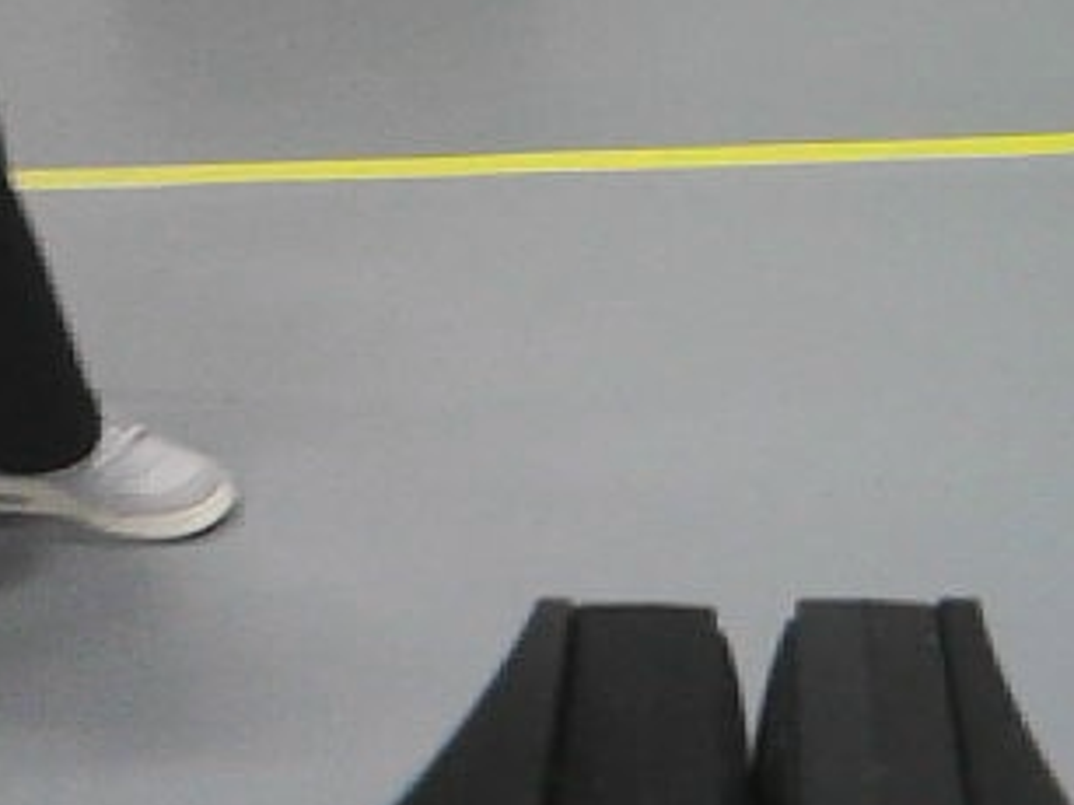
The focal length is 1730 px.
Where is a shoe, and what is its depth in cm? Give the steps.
Pixel: (148, 488)
Opposite edges: (86, 527), (102, 431)
Size in the image = √((102 - 86)² + (527 - 431)²) = 97 px
Physical size ≈ 8.8 cm
Distance = focal length · physical size / size in the image = 1730 · 8.8 / 97 = 156.9 cm
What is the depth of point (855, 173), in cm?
214.4
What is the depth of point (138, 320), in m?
1.91
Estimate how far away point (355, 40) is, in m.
2.58
